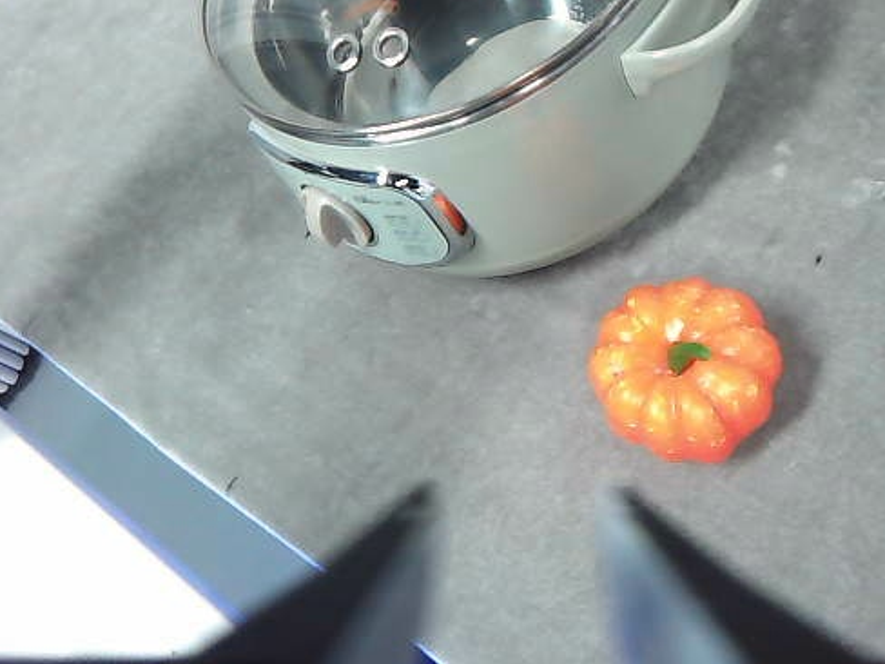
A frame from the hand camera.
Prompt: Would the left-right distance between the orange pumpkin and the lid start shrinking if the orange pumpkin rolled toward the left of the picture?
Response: yes

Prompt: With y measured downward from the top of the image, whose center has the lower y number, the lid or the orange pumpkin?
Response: the lid

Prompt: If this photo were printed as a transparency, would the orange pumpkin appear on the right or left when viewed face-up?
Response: right

